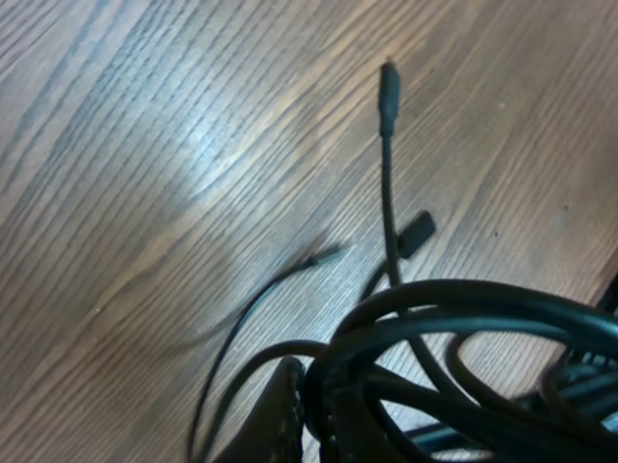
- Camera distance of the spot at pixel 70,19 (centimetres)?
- 24.5 centimetres
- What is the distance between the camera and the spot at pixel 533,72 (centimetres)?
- 35.4 centimetres
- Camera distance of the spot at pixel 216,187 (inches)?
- 11.2 inches
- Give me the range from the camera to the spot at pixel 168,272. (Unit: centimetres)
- 28.0 centimetres
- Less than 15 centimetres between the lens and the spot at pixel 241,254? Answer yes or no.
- no
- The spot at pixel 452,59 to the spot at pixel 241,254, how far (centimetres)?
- 22.4 centimetres
